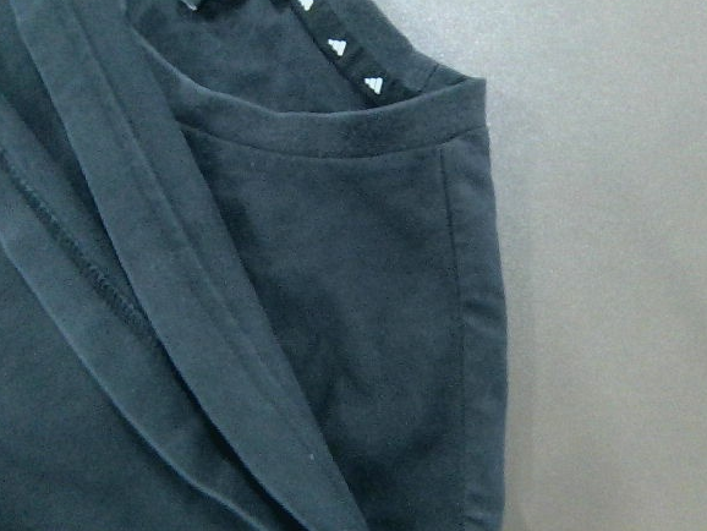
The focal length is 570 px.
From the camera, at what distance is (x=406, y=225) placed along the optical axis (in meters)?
0.180

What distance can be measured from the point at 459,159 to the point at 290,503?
0.376 ft

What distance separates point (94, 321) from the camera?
0.182 m

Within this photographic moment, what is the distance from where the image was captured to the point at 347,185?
18.5 cm

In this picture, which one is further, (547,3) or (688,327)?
(547,3)

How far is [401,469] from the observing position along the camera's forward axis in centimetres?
16.2

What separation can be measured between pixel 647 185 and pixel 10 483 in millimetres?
219

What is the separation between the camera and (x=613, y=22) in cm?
19.4

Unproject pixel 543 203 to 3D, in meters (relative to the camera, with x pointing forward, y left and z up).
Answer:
(0.182, -0.061, 0.020)

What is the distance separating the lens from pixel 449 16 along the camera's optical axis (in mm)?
202

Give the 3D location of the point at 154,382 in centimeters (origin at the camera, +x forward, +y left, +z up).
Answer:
(17.6, 6.2, -3.7)

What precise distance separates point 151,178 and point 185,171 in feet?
0.038

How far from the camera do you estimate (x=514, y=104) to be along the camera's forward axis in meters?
0.191

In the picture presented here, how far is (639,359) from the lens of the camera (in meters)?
0.168

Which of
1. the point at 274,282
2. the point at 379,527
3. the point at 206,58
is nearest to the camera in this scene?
the point at 379,527

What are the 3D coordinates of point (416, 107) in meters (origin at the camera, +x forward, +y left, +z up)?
(0.183, -0.020, 0.051)

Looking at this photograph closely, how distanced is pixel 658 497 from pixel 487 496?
1.91 inches

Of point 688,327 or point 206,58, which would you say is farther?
point 206,58

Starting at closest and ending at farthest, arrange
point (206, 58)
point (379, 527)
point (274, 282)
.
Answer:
point (379, 527)
point (274, 282)
point (206, 58)

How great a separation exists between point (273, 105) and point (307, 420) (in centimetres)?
10.6

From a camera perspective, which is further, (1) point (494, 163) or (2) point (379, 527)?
(1) point (494, 163)

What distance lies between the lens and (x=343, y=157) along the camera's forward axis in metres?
0.186

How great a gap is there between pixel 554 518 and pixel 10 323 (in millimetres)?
181
